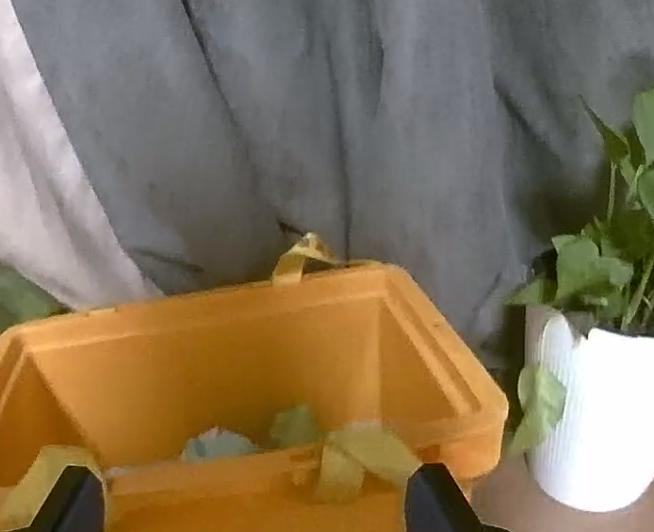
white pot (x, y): (613,407)
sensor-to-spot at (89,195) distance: 457 millimetres
